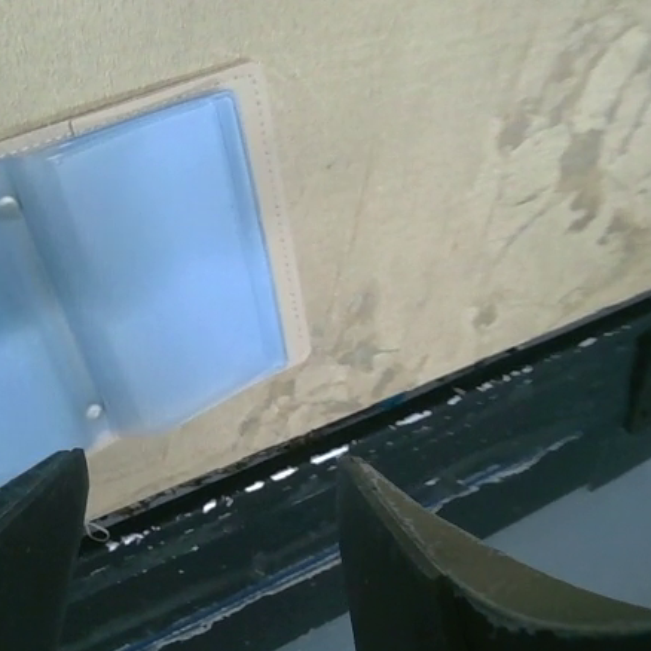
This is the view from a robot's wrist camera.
Compared with the card holder at pixel (x=5, y=303), is the black frame rail at pixel (x=495, y=446) farther from the camera or closer to it?
A. closer B. farther
B.
Relative to the black frame rail at pixel (x=495, y=446), which way is the card holder at pixel (x=5, y=303) in the photo: right or left?
A. right B. left
B.
If the robot picked up the card holder at pixel (x=5, y=303), which way would it have to carry it in the image to reach the black frame rail at pixel (x=495, y=446), down or up?
A. down B. up
A.
